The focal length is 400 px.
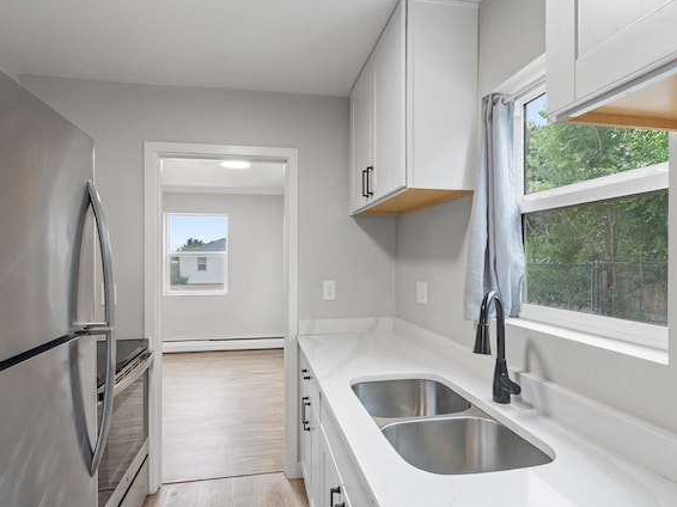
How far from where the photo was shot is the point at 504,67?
1.48 m

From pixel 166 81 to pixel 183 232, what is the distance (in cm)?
364

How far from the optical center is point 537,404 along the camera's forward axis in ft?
4.02

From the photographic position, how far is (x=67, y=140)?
0.93 meters

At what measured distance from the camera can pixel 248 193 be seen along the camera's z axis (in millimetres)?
5700

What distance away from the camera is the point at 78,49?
1945 mm

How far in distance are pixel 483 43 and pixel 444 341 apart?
4.08ft

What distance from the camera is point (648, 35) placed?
1.90 feet

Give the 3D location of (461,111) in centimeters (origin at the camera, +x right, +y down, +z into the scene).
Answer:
(48, -56, 162)

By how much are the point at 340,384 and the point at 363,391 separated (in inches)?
6.0

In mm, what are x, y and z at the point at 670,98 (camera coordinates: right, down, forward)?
(561, -261, 704)

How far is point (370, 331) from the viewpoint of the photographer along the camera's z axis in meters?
2.51

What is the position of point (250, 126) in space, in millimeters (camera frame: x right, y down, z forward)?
(-529, -761, 2427)

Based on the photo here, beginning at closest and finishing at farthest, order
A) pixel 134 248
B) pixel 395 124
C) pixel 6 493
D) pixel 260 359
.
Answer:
pixel 6 493 → pixel 395 124 → pixel 134 248 → pixel 260 359

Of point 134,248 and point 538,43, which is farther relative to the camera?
point 134,248

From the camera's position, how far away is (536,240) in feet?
4.81

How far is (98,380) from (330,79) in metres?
1.87

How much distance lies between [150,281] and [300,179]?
3.47ft

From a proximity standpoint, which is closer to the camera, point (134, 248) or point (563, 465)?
point (563, 465)

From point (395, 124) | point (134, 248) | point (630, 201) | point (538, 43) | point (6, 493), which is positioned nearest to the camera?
point (6, 493)

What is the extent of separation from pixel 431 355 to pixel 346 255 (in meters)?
0.86

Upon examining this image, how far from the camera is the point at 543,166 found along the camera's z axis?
4.68 feet

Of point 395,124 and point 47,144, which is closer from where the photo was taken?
point 47,144
